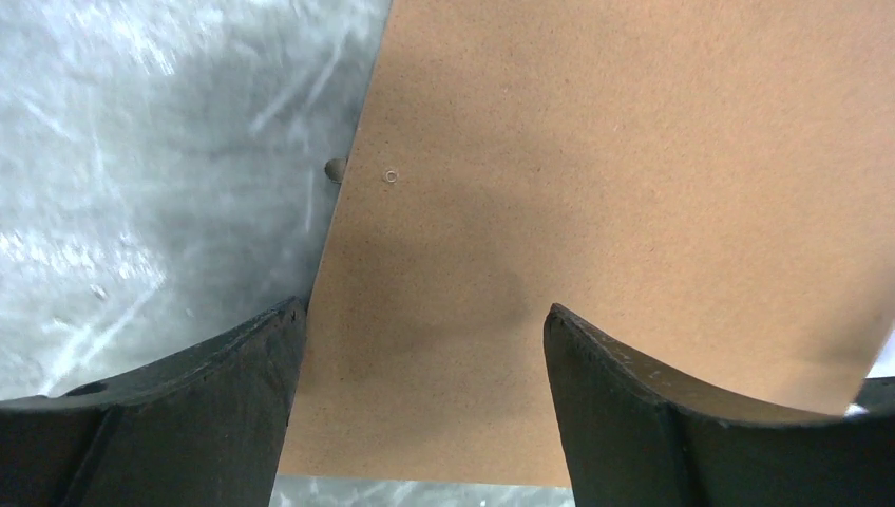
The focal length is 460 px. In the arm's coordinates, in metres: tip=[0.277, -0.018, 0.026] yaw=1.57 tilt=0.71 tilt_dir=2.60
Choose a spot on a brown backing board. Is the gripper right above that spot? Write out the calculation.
Brown backing board: at (632, 150)
Spot straight below the gripper: (412, 293)
Gap right in the image ≈ 0.085 m
Gap up in the image ≈ 0.049 m
Image right, in the arm's axes = (cos(yaw), sin(yaw)) = (cos(1.57), sin(1.57)) = (0.001, 1.000)
Image up, in the arm's axes = (-sin(yaw), cos(yaw)) = (-1.000, 0.001)
Move = gap right × image right + gap up × image up = 0.085 × (0.001, 1.000) + 0.049 × (-1.000, 0.001) = (-0.049, 0.085) m
Goal = tip + move = (0.277, -0.018) + (-0.049, 0.085) = (0.228, 0.067) m
Length of the move = √((-0.049)² + 0.085²) = 0.098 m
Lined up (within 0.02 m)? 0.098 ≥ 0.02, so no
